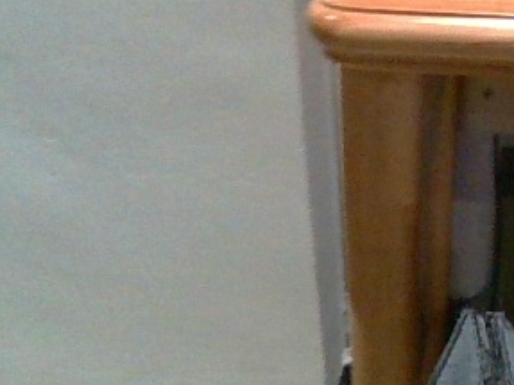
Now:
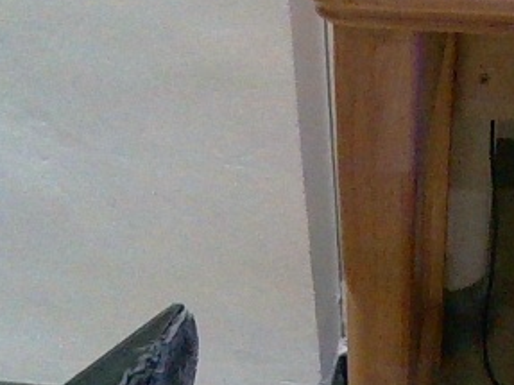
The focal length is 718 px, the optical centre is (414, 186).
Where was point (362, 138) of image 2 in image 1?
[367, 173]
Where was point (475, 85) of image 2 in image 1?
[478, 99]
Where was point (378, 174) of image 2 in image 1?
[383, 207]
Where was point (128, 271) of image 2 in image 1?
[135, 283]
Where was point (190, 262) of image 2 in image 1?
[197, 275]
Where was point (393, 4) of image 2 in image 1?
[397, 49]
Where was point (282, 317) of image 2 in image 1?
[287, 329]
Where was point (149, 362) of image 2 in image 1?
on the gripper
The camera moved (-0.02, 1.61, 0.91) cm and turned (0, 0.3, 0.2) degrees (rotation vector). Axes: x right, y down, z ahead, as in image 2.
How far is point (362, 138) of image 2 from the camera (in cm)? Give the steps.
Match in image 1: (367, 173)
Lens distortion: small
Corrected for the turn = (367, 173) rotated by (0, -0.3, -0.2) degrees = (363, 173)
Shift in y = 173 − 138 = 35 px
Pixels from centre = 173 − 186 = -13 px
Depth = (focal length × move down − pixels from centre × move ahead) / shift = (718 × 1.61 − (-13) × 0.91) / 35 = (1155.98 − (-11.83)) / 35 = 1167.81 / 35 = 33.4 cm
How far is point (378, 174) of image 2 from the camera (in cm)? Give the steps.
Match in image 1: (383, 207)
Lens distortion: small
Corrected for the turn = (383, 207) rotated by (0, -0.3, -0.2) degrees = (379, 207)
Shift in y = 207 − 174 = 33 px
Pixels from centre = 207 − 186 = 21 px
Depth = (focal length × move down − pixels from centre × move ahead) / shift = (718 × 1.61 − 21 × 0.91) / 33 = (1155.98 − 19.11) / 33 = 1136.87 / 33 = 34.5 cm
